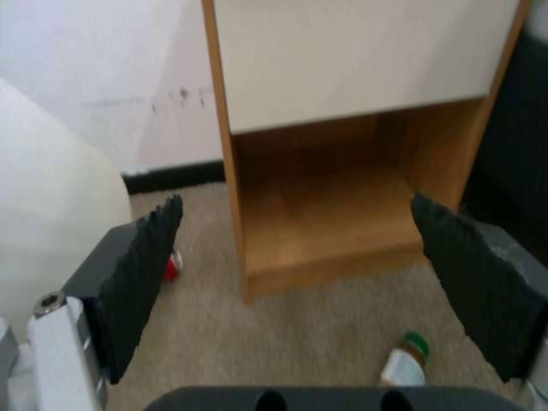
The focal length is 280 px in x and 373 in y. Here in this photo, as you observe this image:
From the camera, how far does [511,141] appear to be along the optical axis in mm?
418

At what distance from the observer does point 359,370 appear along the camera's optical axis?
0.459 metres

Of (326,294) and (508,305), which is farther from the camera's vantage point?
(326,294)

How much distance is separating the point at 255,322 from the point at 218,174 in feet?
1.178

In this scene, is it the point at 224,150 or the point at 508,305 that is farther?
the point at 224,150

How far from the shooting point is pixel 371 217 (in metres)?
0.569

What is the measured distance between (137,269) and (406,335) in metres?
0.473

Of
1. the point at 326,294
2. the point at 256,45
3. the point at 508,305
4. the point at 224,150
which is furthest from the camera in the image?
the point at 326,294

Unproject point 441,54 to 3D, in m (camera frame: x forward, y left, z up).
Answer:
(0.358, -0.215, 0.147)

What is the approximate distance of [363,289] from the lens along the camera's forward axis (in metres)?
0.554

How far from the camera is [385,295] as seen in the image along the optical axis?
542 millimetres

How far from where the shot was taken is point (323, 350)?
0.485m

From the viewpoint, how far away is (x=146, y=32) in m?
0.590

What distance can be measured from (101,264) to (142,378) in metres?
0.466

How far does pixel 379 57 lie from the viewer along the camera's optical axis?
350 mm

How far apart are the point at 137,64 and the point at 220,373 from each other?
517 millimetres

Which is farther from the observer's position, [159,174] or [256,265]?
[159,174]

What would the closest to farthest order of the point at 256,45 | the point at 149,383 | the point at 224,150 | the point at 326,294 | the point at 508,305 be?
the point at 508,305 → the point at 256,45 → the point at 224,150 → the point at 149,383 → the point at 326,294

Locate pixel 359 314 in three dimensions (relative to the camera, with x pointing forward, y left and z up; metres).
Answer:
(0.522, -0.158, -0.152)

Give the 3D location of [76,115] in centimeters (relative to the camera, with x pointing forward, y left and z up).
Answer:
(64.8, 46.3, 16.0)

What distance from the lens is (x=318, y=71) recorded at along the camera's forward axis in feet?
1.141

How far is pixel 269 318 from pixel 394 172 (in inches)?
14.69

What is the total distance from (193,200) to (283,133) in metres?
0.271
